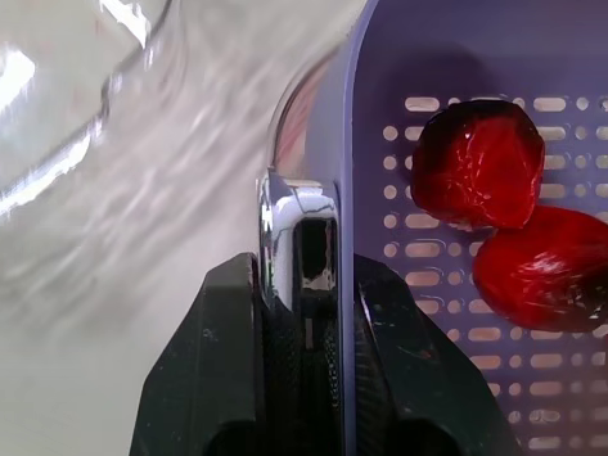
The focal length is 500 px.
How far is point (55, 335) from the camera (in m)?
0.207
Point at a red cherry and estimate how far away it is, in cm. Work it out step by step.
Location: (486, 174)
Endpoints: (413, 160), (542, 166)
Size in the image = √((542 - 413)² + (166 - 160)²) = 129 px
True size ≈ 3.0 cm
Distance from the camera = focal length · true size / size in the image = 500 · 3.0 / 129 = 11.6 cm
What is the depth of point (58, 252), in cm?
20.8
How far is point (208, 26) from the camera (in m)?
0.213
